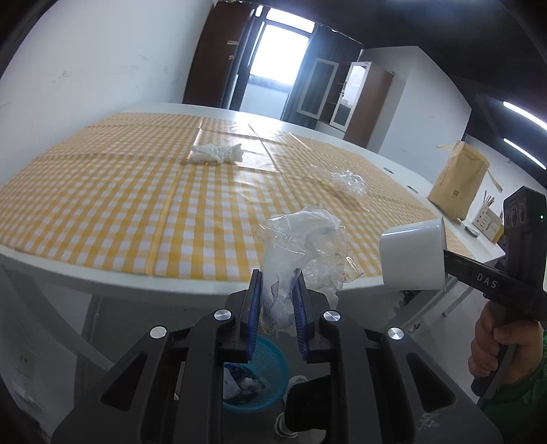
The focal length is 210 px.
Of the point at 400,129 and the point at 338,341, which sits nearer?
the point at 338,341

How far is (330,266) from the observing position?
0.439 feet

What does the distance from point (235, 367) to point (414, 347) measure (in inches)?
31.67

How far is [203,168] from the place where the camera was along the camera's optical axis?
1.104 feet

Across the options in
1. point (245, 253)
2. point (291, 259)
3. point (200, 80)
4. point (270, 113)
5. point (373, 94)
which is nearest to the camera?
point (291, 259)

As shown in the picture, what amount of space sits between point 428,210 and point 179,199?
0.78 metres

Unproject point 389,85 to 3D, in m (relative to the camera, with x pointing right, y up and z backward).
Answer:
(1.500, 1.868, -2.013)

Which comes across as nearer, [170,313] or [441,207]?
[170,313]

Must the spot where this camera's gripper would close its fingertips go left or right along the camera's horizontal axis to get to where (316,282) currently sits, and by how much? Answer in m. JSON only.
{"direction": "right", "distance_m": 0.025}

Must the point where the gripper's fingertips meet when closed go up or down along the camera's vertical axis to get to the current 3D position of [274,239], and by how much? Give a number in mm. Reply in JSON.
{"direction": "up", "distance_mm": 27}

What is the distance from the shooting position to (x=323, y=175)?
496mm

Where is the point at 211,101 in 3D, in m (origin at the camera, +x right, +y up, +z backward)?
(-0.755, 1.450, -2.051)

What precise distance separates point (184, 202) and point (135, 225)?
2.87 inches

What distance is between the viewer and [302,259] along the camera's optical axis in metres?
0.13

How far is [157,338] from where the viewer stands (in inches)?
2.43

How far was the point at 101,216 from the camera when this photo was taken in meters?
0.17

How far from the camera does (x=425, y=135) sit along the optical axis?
2199 mm

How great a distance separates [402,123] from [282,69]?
7.263ft

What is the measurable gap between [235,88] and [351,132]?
6.612ft

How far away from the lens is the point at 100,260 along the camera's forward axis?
5.37 inches

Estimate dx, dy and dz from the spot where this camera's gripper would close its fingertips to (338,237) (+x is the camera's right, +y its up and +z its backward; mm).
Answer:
(44, 27, -12)

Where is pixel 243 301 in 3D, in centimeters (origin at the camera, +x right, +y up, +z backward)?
(-1.5, -3.6, -9.4)

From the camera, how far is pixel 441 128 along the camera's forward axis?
7.033 feet

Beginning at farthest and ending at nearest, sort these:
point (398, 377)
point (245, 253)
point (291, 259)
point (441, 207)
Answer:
point (441, 207), point (245, 253), point (291, 259), point (398, 377)

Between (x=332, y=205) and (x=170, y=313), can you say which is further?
(x=332, y=205)

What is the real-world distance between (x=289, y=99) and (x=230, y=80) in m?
1.02

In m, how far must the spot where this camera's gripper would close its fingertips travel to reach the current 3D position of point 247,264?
0.07
